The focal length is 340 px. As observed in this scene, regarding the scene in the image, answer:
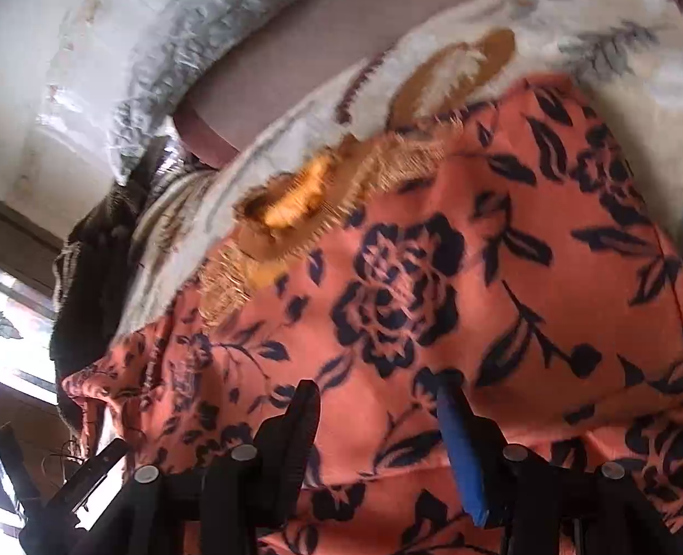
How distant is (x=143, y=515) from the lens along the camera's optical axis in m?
0.050

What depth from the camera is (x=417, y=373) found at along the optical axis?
0.130 m

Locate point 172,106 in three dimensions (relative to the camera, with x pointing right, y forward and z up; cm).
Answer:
(-28.1, 45.6, 28.1)

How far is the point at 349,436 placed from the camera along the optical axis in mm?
138

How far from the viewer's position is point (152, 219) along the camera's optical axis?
594mm

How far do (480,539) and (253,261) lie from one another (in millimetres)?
255

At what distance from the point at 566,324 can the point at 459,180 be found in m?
0.088

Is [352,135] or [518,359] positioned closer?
[518,359]

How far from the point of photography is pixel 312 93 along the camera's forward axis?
441mm

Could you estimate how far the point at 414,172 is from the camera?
7.67 inches

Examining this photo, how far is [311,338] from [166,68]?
0.480 meters

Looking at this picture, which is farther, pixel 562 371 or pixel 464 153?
pixel 464 153

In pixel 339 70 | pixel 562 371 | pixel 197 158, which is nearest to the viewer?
pixel 562 371

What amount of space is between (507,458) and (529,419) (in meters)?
0.033

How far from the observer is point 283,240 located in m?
0.264

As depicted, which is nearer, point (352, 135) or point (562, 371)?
point (562, 371)

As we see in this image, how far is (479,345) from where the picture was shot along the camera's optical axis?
0.380ft

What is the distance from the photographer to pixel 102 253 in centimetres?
60.0

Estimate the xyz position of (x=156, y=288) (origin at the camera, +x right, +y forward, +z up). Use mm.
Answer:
(-282, 461, -12)

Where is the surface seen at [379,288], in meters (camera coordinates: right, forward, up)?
(0.018, 0.161, -0.005)

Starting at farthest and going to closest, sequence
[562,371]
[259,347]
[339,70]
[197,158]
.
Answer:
[197,158]
[339,70]
[259,347]
[562,371]

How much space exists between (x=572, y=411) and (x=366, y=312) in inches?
4.04

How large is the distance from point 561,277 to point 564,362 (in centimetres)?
3.1
